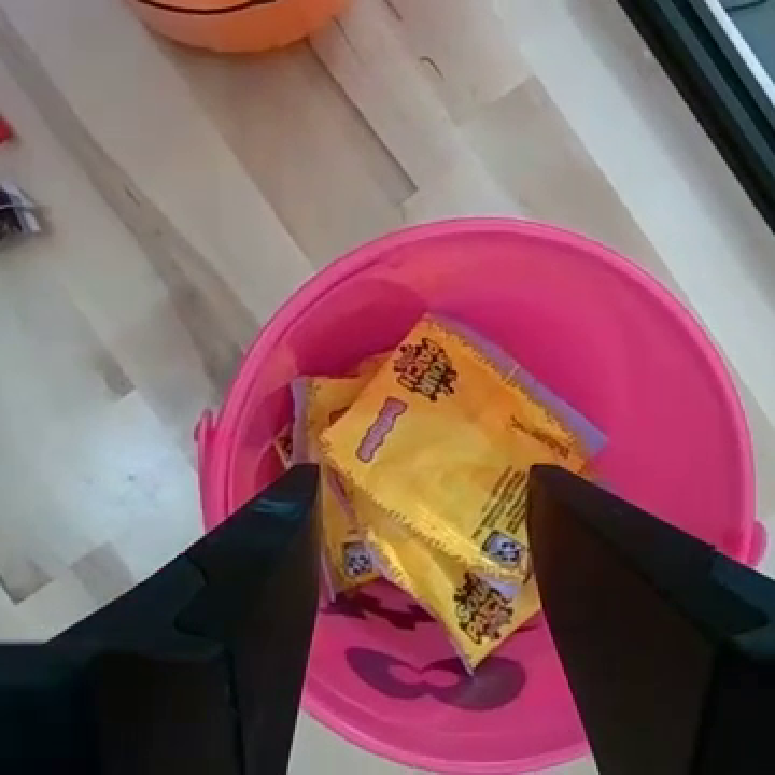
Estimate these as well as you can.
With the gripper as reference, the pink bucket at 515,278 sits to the right.
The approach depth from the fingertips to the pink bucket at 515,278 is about 11.3 cm.
